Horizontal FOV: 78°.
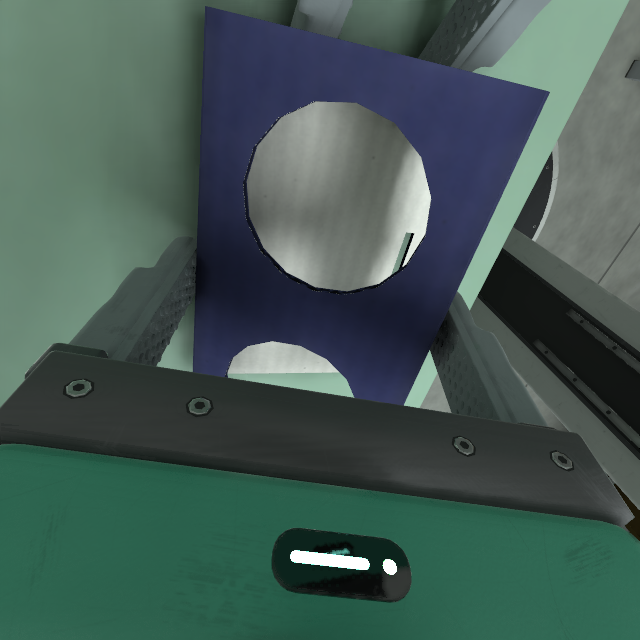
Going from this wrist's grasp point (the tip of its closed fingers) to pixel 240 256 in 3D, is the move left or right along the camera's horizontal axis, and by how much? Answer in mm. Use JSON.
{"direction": "left", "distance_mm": 27}

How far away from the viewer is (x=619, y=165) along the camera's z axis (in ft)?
3.878

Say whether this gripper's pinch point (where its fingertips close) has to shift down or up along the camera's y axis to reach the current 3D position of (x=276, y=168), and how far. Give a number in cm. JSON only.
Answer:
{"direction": "up", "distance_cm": 5.0}

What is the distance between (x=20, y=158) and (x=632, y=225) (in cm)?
169.5

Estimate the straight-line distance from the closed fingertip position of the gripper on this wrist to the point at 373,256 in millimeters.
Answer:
54

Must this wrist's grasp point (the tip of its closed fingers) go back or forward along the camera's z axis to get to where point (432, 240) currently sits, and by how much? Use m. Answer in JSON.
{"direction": "back", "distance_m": 0.046}

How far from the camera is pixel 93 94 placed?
141mm

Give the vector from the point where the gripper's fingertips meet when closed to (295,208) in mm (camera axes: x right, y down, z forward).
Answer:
(-11, -36, 17)

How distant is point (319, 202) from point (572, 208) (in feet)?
4.436

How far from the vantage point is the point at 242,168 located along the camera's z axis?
12.2cm

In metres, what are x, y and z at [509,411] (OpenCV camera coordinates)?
(0.051, 0.025, 0.106)

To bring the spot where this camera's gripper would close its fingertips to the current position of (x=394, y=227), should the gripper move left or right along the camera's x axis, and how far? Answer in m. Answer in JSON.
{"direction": "right", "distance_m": 0.038}

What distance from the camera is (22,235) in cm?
16.3

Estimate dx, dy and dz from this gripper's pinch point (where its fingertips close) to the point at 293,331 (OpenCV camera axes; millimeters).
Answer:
(-9, 19, -15)

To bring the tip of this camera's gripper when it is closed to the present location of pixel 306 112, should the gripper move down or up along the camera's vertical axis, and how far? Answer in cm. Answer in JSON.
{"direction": "up", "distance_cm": 6.8}

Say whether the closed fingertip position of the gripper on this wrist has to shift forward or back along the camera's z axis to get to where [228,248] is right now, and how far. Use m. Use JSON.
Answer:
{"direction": "back", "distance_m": 0.027}

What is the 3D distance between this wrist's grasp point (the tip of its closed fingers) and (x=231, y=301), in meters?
0.037

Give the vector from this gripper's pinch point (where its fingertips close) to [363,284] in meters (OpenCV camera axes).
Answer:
(0.024, -0.004, 0.052)

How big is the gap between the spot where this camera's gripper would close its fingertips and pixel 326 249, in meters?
0.039

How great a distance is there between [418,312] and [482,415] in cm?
3.8
